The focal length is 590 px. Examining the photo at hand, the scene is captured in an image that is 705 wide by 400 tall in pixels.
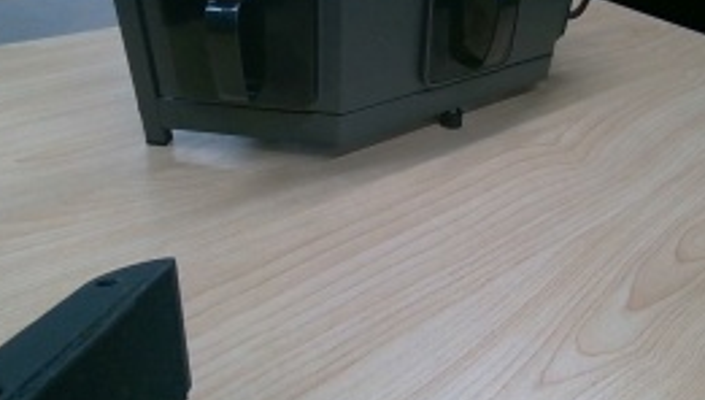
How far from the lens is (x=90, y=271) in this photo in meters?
0.35

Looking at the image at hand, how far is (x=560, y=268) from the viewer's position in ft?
1.20

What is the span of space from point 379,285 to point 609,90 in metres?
0.41

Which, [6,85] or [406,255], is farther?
[6,85]

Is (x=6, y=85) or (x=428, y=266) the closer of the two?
(x=428, y=266)

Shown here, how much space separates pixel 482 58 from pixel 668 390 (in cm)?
29.5

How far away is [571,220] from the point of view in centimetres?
41.4

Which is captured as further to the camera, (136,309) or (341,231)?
(341,231)

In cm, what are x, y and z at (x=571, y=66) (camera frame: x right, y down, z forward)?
(25.6, -15.6, 67.7)

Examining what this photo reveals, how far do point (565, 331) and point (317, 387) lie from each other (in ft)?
0.47

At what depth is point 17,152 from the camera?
18.07 inches

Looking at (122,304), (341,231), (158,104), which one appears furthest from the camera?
(158,104)

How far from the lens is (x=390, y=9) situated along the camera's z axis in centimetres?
42.0

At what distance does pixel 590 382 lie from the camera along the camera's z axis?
290 millimetres

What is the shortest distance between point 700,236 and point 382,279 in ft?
0.79

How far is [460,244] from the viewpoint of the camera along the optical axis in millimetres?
385

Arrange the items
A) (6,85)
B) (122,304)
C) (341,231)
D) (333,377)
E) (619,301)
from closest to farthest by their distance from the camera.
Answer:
(122,304), (333,377), (619,301), (341,231), (6,85)

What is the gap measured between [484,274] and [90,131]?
33.6cm

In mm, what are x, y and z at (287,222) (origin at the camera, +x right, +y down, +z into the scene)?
(-42, 16, 399)

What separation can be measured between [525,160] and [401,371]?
25.6 centimetres

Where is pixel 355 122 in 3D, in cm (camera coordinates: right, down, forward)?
(0.3, -5.8, 45.6)

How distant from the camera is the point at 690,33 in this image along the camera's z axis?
0.82 m

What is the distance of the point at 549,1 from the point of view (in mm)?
529
